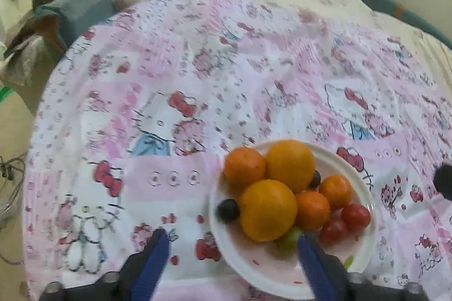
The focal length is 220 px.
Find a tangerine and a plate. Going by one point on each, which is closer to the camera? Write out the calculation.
Tangerine: at (289, 160), depth ~ 22.8 cm
Plate: at (276, 272), depth ~ 20.3 cm
Depths: 20.3 < 22.8
Answer: plate
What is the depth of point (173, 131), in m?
0.284
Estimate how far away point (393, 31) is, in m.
0.618
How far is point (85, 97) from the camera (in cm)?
28.9
